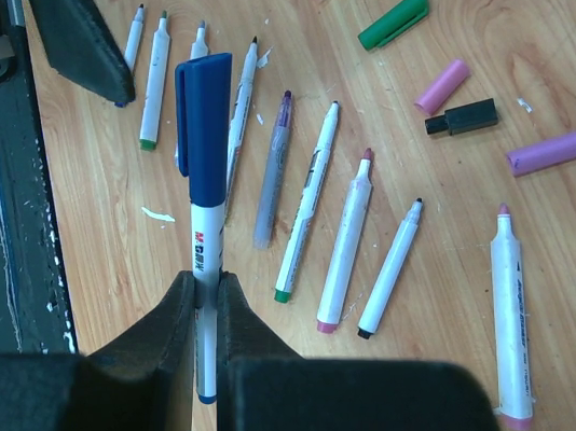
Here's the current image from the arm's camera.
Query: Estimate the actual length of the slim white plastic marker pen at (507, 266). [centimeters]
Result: 11.1 cm
